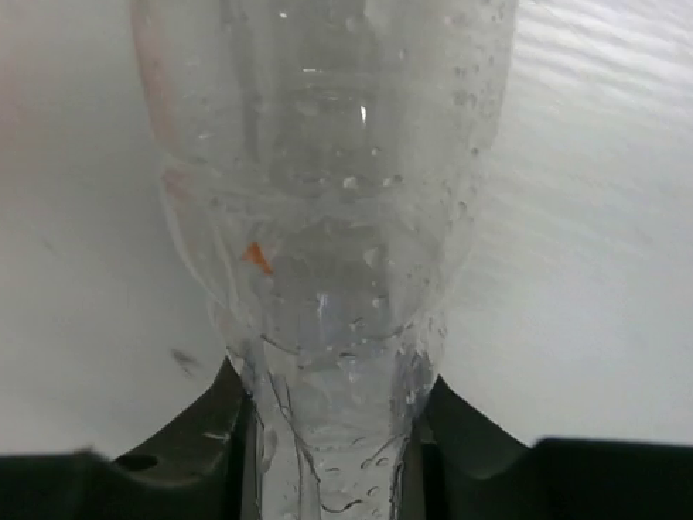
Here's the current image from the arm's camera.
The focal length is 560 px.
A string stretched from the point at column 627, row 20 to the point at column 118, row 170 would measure 5.1 inches.
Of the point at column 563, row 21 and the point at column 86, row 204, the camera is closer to the point at column 563, row 21.
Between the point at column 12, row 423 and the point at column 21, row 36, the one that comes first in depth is the point at column 21, row 36.
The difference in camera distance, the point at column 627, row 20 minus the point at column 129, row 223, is -1.3 inches.
